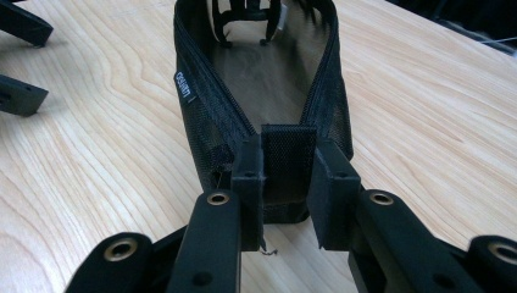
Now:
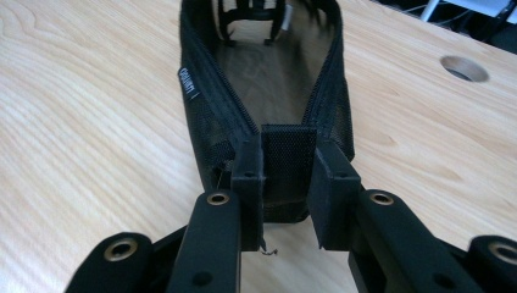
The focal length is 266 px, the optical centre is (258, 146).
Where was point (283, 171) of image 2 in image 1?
moved
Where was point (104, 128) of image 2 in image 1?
hidden
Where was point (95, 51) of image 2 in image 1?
hidden
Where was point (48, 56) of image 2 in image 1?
[154, 120]
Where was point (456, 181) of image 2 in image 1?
out of view
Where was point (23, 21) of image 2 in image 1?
[130, 67]
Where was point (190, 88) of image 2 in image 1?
moved
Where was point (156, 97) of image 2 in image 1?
hidden
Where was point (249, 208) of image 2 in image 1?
on the gripper
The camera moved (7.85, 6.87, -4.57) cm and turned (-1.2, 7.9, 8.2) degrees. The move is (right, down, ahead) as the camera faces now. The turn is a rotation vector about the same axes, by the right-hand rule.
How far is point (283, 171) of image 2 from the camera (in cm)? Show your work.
In image 1: it moved, so can't triangulate
Estimated depth: about 9.5 cm
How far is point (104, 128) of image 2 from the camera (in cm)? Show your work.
In image 1: hidden, so can't triangulate
Estimated depth: about 18.7 cm
